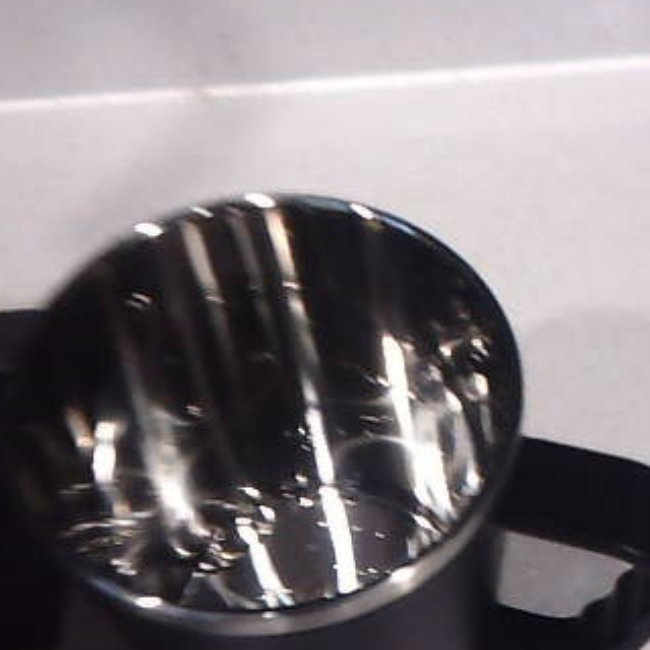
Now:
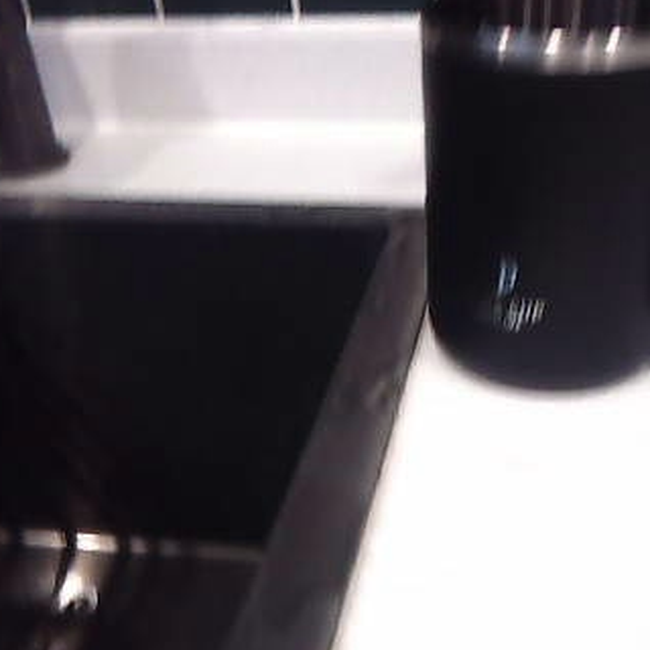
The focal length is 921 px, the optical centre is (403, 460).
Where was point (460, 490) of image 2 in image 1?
out of view
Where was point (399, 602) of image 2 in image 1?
out of view
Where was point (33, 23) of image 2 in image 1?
out of view
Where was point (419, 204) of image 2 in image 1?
hidden
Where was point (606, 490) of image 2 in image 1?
out of view
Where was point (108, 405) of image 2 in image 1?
out of view
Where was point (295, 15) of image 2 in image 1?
out of view
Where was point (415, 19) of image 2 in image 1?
out of view
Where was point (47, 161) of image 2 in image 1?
out of view
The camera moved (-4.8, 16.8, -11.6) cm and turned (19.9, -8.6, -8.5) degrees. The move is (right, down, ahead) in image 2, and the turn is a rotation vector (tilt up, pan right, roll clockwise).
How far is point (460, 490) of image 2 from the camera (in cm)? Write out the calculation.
Same point in image 1: out of view, so can't triangulate
Estimated depth ≈ 26.7 cm
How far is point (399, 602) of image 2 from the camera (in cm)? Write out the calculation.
Same point in image 1: out of view, so can't triangulate
Estimated depth ≈ 23.3 cm
